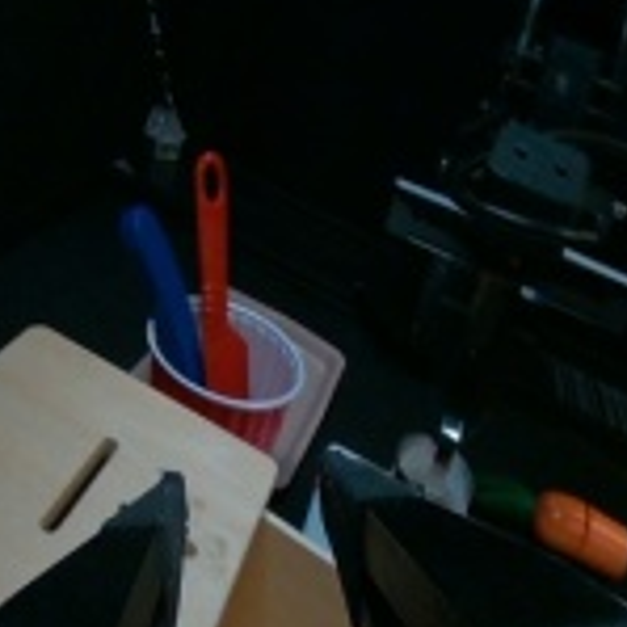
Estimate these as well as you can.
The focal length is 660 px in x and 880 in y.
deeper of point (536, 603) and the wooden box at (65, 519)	the wooden box at (65, 519)
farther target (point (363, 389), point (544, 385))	point (544, 385)
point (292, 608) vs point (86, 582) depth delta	23 centimetres
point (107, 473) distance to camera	28 centimetres
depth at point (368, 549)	11 centimetres
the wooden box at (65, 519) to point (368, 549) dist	18 centimetres
